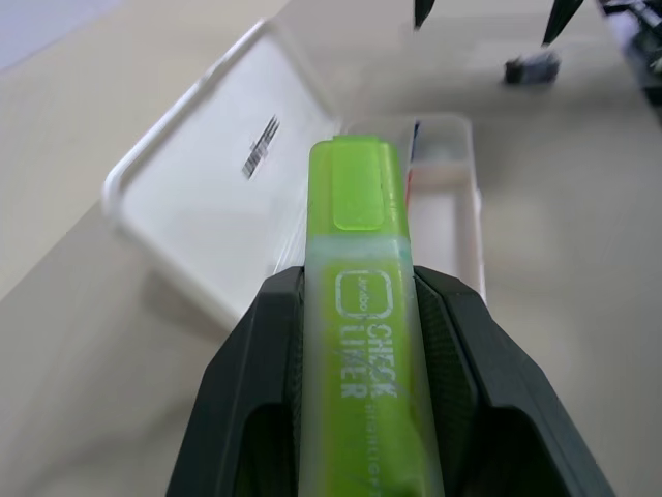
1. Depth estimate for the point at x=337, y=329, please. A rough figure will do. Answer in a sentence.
The point at x=337, y=329 has a depth from the camera of 8 cm.
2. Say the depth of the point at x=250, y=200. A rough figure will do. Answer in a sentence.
The point at x=250, y=200 sits 20 cm from the camera.
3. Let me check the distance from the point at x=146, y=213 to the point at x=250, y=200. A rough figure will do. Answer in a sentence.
The distance of the point at x=146, y=213 from the point at x=250, y=200 is about 6 cm.
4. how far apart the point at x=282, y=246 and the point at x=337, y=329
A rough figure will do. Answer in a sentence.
A string stretched from the point at x=282, y=246 to the point at x=337, y=329 would measure 14 cm.
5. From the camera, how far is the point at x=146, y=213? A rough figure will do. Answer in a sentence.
As far as I can tell, the point at x=146, y=213 is 16 cm from the camera.
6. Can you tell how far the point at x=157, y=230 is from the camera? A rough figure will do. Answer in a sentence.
The point at x=157, y=230 has a depth from the camera of 16 cm.
